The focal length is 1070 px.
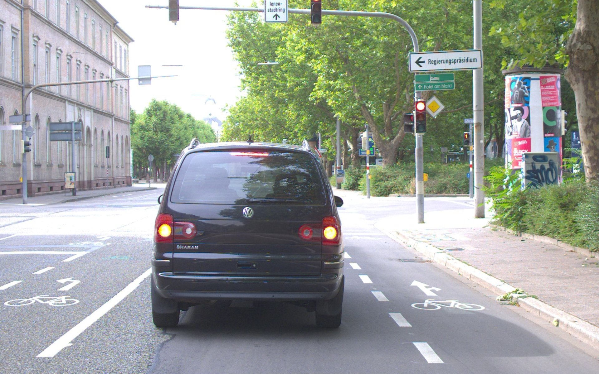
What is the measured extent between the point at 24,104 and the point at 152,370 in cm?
4938

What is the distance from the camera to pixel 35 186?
4838cm

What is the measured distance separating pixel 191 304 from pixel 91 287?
14.5 feet

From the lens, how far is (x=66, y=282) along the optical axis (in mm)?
13616

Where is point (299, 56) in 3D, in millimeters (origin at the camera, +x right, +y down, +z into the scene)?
(122, -7906, 66874)

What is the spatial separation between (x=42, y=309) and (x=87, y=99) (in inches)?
2377

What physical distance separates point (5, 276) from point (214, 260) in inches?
244

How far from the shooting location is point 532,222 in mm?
20395

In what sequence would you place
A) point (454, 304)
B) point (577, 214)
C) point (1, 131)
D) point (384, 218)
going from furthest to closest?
point (1, 131) → point (384, 218) → point (577, 214) → point (454, 304)

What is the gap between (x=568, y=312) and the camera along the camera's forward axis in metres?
10.7

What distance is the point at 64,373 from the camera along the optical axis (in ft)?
25.4

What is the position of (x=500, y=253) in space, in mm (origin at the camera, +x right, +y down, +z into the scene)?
(3348, 1145, 17604)

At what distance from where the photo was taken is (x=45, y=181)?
2274 inches

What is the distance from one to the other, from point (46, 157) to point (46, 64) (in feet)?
17.1

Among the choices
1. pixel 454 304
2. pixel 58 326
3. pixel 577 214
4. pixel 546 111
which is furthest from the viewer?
pixel 546 111

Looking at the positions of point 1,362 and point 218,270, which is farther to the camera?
point 218,270

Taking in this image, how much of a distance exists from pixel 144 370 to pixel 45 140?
52.2 m

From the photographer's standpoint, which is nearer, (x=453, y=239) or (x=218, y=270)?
(x=218, y=270)

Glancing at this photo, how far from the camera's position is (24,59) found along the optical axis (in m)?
56.1

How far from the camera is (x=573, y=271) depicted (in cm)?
1438

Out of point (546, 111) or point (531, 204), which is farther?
point (546, 111)

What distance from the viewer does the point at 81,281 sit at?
1374 cm

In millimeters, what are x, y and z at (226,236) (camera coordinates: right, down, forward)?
(-603, 450, 9072)
